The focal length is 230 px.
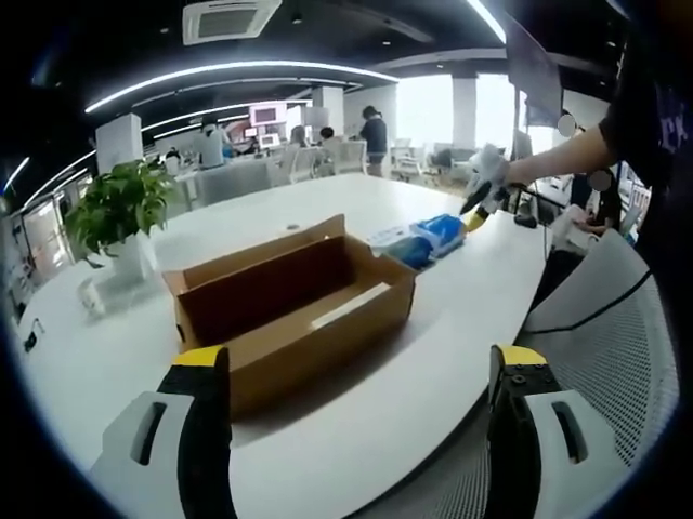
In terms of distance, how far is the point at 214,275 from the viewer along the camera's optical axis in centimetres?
39.0

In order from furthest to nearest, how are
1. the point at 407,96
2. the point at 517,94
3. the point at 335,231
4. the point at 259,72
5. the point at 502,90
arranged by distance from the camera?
the point at 407,96 > the point at 259,72 > the point at 502,90 > the point at 517,94 > the point at 335,231

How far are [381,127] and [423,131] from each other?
83.37 inches

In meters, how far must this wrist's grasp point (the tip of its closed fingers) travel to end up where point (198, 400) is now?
0.089

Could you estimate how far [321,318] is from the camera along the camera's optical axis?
13.14 inches

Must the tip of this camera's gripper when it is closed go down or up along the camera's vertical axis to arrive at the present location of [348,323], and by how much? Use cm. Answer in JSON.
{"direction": "down", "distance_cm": 2.6}

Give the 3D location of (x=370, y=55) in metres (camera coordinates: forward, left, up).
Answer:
(3.720, -0.327, 4.356)

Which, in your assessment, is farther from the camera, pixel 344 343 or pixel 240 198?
pixel 240 198

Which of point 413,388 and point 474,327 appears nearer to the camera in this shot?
point 413,388

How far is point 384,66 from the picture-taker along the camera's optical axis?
4.043 metres

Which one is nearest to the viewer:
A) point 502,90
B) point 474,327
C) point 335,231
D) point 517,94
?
point 474,327

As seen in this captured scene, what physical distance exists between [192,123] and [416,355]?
712.3 cm

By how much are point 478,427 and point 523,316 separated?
21.8 cm

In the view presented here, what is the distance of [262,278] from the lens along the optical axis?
31.2 cm

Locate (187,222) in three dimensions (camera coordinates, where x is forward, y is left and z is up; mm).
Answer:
(760, 698, 120)

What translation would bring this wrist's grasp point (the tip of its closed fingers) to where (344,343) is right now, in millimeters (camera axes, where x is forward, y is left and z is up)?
(119, 10, -53)

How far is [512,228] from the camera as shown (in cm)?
62.6

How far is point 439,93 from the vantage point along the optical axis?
13.779ft

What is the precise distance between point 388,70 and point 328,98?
77.77 inches

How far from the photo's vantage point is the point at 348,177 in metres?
1.259

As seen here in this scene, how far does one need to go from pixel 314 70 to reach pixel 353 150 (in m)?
3.432

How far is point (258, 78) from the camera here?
392.4 cm

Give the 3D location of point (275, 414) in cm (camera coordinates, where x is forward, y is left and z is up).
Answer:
(19.6, 9.0, -18.2)

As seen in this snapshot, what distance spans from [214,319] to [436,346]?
0.315 m

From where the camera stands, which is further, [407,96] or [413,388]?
[407,96]

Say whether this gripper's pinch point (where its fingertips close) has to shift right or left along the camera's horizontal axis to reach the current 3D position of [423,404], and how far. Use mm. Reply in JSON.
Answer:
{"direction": "right", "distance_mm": 78}

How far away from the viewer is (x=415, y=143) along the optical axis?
197.38 inches
